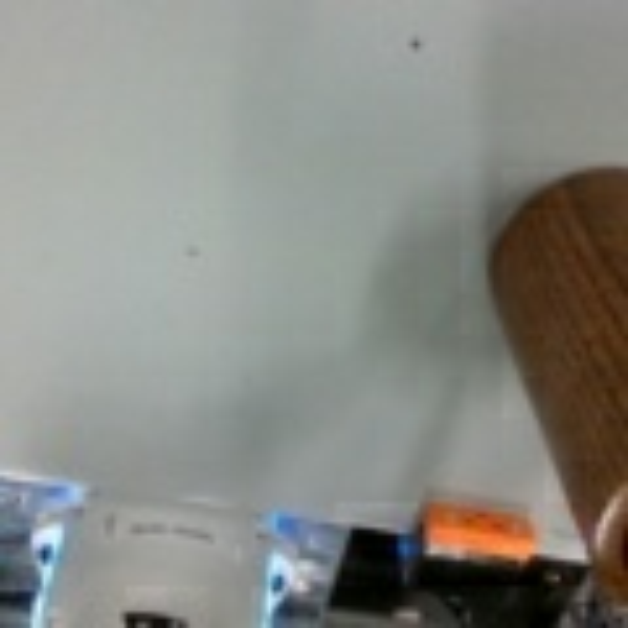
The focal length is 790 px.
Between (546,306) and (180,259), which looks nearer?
(546,306)

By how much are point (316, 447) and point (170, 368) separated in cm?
8.3

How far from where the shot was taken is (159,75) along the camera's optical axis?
0.963ft

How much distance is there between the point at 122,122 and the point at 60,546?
0.357 m

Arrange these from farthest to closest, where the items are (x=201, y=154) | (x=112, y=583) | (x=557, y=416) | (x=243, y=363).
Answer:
1. (x=112, y=583)
2. (x=243, y=363)
3. (x=201, y=154)
4. (x=557, y=416)

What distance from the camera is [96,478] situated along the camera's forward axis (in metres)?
0.403

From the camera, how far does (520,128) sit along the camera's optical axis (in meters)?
0.307

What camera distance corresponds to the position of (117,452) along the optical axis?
394 millimetres

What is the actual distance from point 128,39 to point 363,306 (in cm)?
14.2

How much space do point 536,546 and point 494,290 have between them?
0.173m

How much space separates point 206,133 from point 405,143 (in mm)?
77

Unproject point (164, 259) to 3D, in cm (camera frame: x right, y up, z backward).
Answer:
(-7.4, 3.4, -33.5)

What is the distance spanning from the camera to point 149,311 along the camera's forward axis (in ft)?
1.146

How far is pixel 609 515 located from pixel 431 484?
0.636 ft

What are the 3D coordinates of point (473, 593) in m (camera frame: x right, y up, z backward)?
(0.072, -0.138, -0.431)

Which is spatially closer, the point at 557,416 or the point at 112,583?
the point at 557,416

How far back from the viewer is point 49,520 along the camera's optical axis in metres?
0.572

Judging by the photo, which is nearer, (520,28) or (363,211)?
(520,28)

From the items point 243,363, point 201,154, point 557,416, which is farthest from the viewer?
point 243,363

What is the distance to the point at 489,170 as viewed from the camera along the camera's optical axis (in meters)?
0.316

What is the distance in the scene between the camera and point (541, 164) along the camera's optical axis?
12.44 inches

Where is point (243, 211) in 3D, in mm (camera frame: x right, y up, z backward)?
(-39, 52, -324)

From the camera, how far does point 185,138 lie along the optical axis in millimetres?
307
